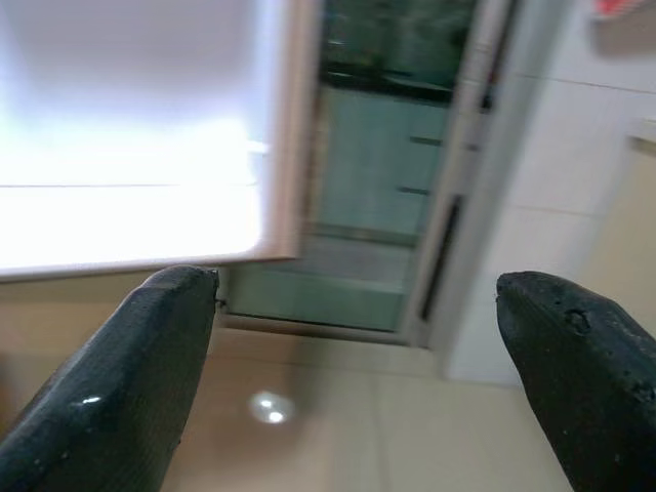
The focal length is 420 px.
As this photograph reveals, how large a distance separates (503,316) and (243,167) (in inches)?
11.86

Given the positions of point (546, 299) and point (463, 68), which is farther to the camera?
point (463, 68)

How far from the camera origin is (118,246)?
355 mm

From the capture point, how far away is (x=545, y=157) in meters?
0.91

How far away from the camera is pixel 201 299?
8.8cm

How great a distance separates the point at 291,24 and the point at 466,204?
0.94m

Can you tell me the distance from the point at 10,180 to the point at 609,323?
382 mm

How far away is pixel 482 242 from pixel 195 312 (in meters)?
1.07

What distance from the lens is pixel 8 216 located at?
1.054 ft

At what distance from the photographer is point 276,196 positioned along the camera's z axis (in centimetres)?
36.1

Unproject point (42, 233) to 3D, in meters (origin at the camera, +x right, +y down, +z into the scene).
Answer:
(-0.230, -0.006, 0.332)

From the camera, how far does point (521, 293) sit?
0.280ft

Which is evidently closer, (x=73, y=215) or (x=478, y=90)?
(x=73, y=215)

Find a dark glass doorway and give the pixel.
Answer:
(400, 196)

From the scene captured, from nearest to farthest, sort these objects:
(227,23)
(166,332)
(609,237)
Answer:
1. (166,332)
2. (227,23)
3. (609,237)

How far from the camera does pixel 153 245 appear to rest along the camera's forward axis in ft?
1.19

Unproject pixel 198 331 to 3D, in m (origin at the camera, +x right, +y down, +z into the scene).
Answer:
(-0.027, 0.019, 0.085)

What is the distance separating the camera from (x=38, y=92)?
0.978 feet
